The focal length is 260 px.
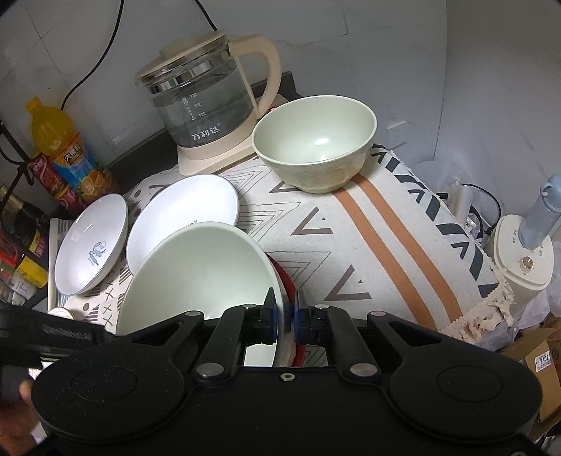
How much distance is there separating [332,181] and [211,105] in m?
0.19

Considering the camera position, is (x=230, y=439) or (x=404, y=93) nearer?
(x=230, y=439)

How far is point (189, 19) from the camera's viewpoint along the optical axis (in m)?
0.33

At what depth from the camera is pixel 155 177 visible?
0.42 meters

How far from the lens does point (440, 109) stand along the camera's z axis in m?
0.74

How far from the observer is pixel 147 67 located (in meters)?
0.28

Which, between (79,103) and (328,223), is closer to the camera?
(328,223)

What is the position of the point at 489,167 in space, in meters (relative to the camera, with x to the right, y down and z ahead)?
(0.675, -0.211, 0.664)

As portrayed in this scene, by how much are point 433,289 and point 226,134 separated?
0.33 m

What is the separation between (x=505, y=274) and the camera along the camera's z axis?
42.4 centimetres

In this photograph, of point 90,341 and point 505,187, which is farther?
point 505,187

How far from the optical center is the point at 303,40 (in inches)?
17.43

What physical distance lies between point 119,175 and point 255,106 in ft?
1.06

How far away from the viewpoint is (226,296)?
0.20 metres

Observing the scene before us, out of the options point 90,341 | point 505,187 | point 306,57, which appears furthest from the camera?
point 505,187

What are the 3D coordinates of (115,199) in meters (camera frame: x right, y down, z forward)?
(-0.300, -0.054, 0.381)

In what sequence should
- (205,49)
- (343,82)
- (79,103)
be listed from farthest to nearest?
1. (343,82)
2. (79,103)
3. (205,49)

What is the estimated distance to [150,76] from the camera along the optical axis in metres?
0.27

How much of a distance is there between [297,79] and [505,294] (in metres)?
0.55

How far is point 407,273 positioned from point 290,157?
0.22m

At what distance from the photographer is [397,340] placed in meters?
0.07

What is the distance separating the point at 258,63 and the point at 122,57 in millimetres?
273

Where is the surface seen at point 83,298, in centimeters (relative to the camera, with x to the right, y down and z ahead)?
(-32.9, 11.0, 31.5)
